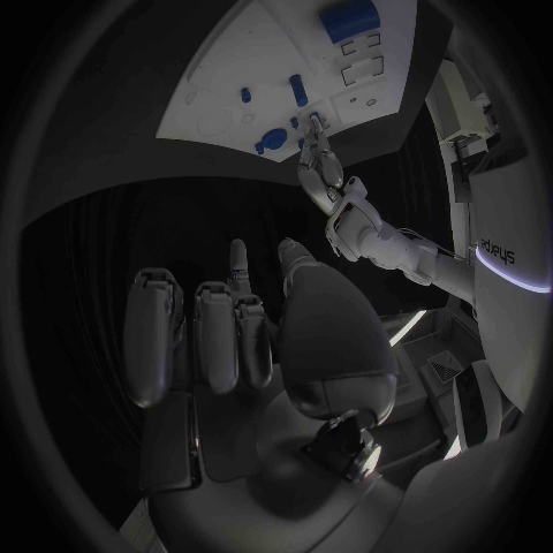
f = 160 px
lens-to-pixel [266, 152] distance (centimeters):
37.1
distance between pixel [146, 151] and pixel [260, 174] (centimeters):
38.5
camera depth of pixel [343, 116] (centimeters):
25.4
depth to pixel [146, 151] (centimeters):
19.2
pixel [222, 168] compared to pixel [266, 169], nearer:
pixel [222, 168]
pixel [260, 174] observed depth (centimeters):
51.1
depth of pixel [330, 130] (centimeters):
31.1
